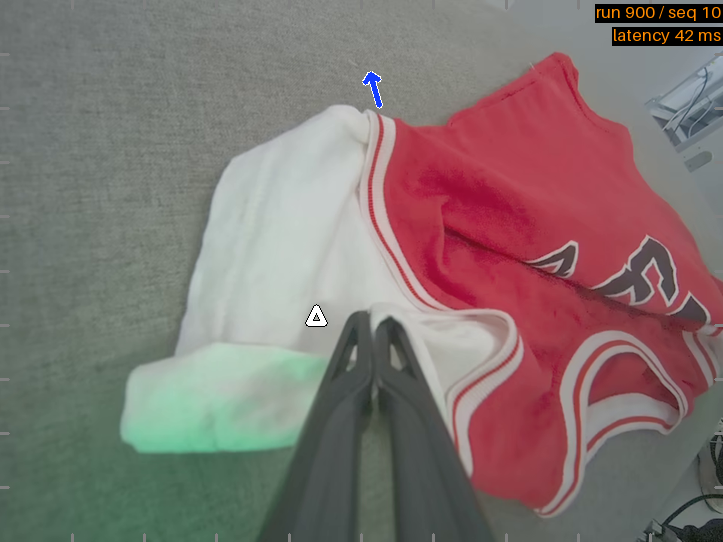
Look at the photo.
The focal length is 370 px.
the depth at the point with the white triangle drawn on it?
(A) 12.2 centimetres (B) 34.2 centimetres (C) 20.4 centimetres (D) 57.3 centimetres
(A) 12.2 centimetres

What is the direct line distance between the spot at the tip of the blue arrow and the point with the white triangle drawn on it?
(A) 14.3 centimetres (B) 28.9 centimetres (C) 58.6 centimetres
(A) 14.3 centimetres

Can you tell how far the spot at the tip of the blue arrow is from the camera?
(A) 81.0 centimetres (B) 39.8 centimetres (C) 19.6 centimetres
(C) 19.6 centimetres

